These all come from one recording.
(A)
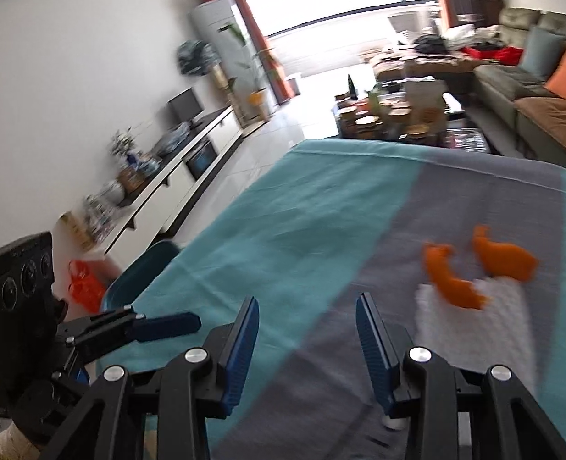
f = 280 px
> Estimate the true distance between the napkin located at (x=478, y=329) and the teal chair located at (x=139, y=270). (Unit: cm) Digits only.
52.1
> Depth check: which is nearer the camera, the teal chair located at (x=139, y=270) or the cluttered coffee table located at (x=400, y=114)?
teal chair
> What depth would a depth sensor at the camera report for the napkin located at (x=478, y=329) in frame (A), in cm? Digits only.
14.3
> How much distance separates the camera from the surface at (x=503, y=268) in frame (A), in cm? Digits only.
15.5
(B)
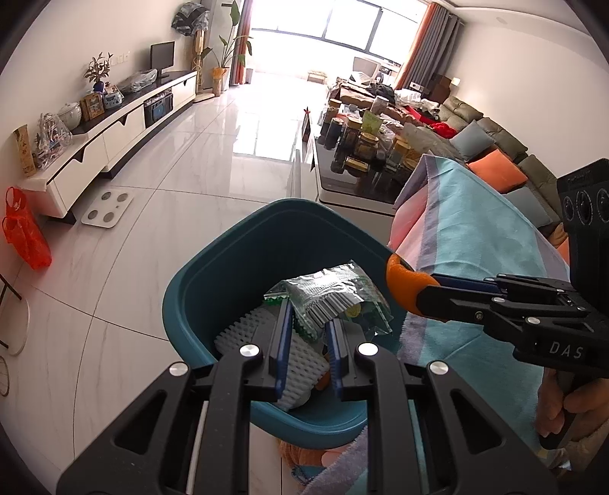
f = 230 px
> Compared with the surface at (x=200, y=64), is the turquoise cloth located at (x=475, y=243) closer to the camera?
Yes
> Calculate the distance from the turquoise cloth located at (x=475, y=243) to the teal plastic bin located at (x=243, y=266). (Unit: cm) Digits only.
23.1
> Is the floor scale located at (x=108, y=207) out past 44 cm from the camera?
Yes
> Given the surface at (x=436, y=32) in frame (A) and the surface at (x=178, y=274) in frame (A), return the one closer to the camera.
surface at (x=178, y=274) in frame (A)
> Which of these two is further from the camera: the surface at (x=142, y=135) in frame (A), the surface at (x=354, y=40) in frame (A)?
surface at (x=354, y=40) in frame (A)
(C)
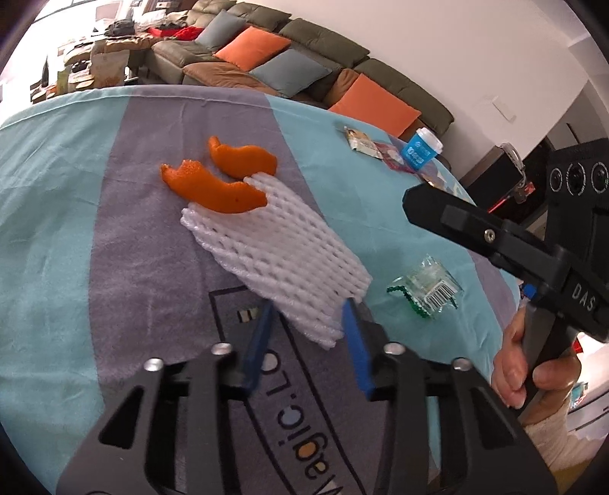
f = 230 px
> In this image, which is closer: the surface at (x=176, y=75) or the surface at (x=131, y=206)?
surface at (x=131, y=206)
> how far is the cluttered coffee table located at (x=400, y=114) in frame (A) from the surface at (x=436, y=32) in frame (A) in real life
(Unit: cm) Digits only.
299.5
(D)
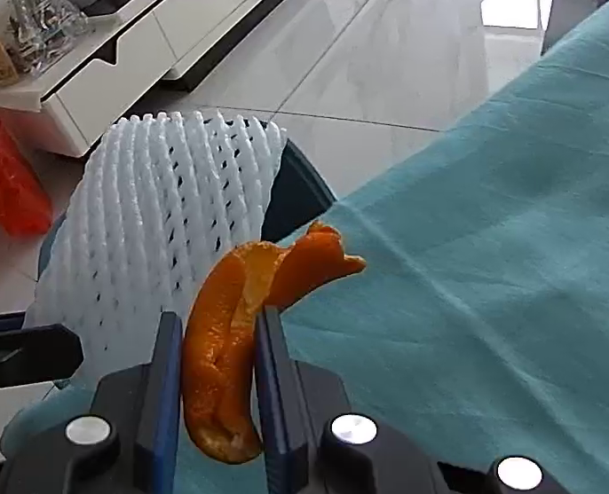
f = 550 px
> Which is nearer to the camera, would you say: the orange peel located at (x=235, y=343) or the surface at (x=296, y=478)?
surface at (x=296, y=478)
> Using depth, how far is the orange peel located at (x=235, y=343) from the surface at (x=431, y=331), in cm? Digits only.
8.3
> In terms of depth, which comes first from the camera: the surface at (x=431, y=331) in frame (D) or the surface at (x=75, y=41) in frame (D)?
surface at (x=431, y=331) in frame (D)
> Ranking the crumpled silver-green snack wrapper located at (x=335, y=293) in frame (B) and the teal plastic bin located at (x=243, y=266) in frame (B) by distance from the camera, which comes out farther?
teal plastic bin
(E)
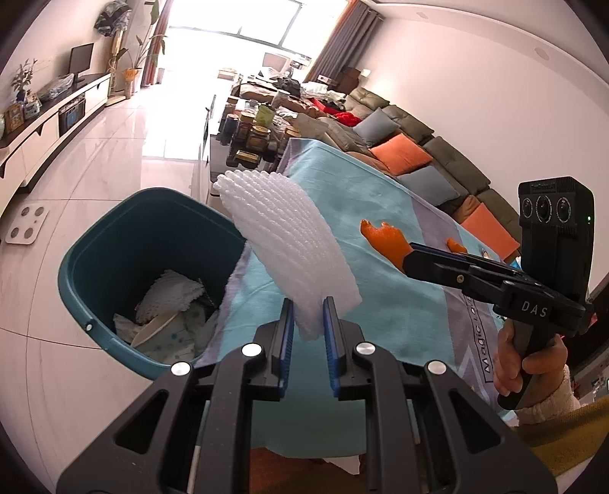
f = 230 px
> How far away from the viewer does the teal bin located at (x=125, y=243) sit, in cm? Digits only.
20.6
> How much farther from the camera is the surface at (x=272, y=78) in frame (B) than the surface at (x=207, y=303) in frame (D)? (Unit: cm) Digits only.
324.4
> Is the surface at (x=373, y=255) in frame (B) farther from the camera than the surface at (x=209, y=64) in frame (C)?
No
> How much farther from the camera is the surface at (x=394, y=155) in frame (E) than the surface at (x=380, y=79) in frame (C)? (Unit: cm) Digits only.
65.9
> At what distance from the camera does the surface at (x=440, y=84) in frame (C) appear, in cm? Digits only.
104.8
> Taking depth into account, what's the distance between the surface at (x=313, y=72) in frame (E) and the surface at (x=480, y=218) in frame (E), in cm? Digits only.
303.9
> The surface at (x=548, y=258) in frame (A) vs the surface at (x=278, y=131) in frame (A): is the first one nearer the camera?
Yes
